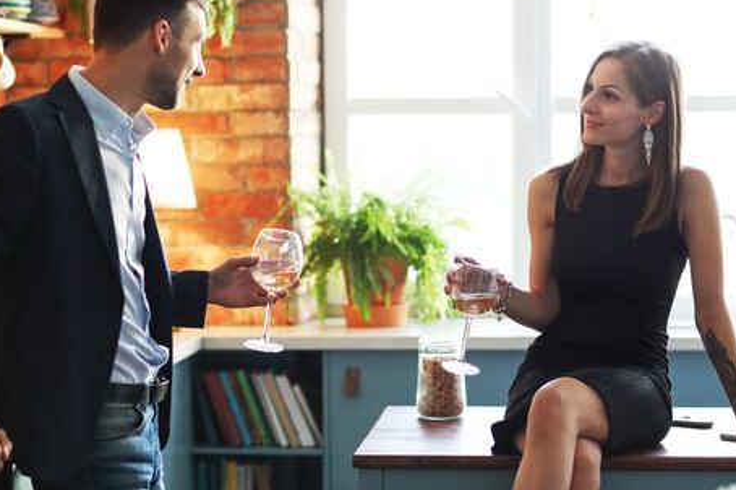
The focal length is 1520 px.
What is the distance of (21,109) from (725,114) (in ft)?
9.79

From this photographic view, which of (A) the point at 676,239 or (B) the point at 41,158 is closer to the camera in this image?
(B) the point at 41,158

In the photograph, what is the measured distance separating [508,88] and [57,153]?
2664 millimetres

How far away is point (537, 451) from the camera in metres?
2.85

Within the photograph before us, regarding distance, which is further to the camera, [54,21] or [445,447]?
[54,21]

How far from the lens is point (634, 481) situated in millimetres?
2927

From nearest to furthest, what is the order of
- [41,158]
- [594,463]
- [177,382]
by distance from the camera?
1. [41,158]
2. [594,463]
3. [177,382]

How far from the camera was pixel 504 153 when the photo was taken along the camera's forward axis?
194 inches

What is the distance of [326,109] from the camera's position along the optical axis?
4942 millimetres

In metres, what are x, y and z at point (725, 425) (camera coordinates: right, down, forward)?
(0.77, 0.39, 3.28)

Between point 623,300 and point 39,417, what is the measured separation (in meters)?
1.36

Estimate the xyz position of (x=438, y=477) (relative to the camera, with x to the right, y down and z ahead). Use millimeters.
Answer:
(137, 453, 2960)

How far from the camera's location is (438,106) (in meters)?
4.91

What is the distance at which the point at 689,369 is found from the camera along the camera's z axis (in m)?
4.32

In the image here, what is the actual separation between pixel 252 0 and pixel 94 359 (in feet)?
7.67

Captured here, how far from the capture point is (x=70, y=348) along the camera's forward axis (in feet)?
8.00

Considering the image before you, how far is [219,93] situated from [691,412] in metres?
1.86

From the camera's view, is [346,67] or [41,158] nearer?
[41,158]

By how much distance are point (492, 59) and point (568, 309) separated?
177 cm

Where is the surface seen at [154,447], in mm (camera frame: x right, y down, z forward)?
(-378, 357, 2692)

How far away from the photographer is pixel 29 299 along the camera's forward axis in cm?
243

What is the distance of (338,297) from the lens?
16.3ft

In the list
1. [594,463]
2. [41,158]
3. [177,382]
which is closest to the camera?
[41,158]
